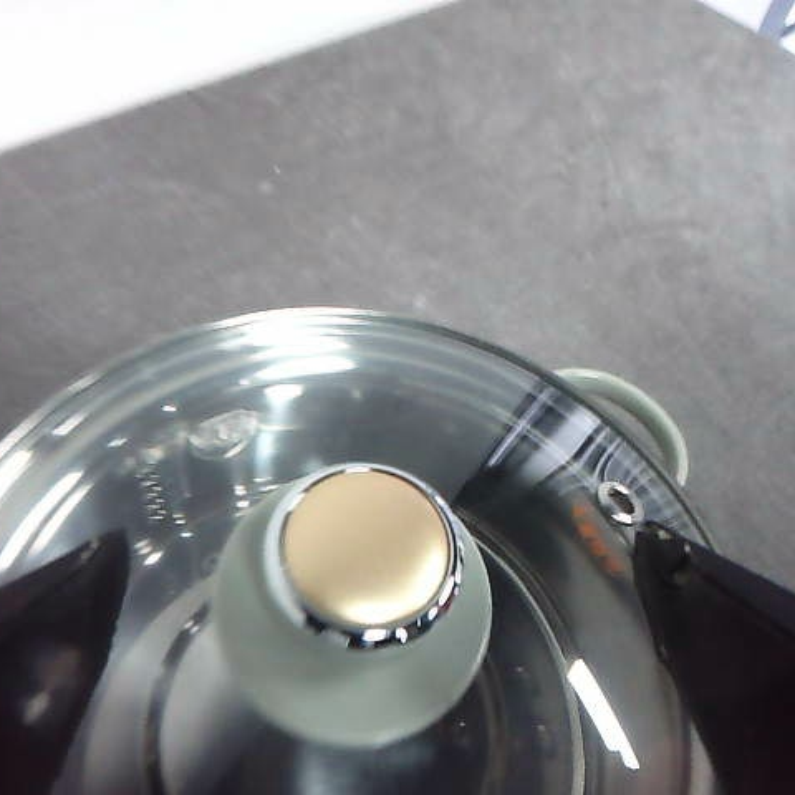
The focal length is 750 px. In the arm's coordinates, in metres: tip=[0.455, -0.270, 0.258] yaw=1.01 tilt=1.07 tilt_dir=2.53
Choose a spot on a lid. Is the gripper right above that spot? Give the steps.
Lid: pixel (201, 429)
Spot straight below the gripper: (367, 646)
Gap right in the picture ≈ -0.055 m
Gap up in the picture ≈ 0.099 m
Picture right, in the arm's axes = (cos(yaw), sin(yaw)) = (cos(1.01), sin(1.01)) = (0.532, 0.847)
Picture up, in the arm's axes = (-sin(yaw), cos(yaw)) = (-0.847, 0.532)
Move = gap right × picture right + gap up × picture up = -0.055 × (0.532, 0.847) + 0.099 × (-0.847, 0.532) = (-0.113, 0.006) m
Target = tip + move = (0.455, -0.270) + (-0.113, 0.006) = (0.342, -0.264) m
Distance to move = √((-0.113)² + 0.006²) = 0.113 m
Lined up (within 0.02 m)? 0.113 ≥ 0.02, so no
